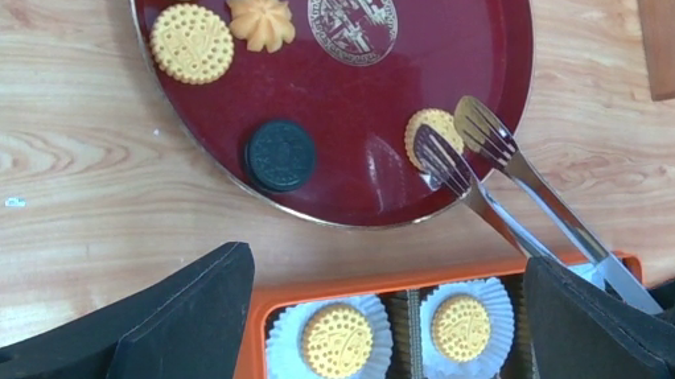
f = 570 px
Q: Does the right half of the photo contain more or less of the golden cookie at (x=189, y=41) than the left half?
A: less
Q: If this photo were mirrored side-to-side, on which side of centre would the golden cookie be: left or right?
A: right
